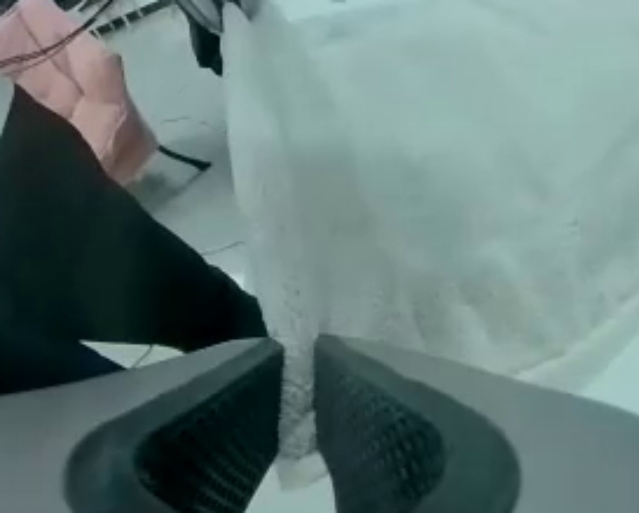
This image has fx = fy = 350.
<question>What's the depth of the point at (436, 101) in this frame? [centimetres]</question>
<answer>21.4 cm</answer>
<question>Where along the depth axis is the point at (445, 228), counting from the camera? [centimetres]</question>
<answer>17.6 cm</answer>
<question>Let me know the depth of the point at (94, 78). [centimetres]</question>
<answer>93.1 cm</answer>
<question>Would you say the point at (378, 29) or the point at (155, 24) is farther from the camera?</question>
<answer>the point at (155, 24)</answer>
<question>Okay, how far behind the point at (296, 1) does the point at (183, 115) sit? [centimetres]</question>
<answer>120.3 cm</answer>
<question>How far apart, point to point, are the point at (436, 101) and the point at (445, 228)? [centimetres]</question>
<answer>9.7 cm</answer>
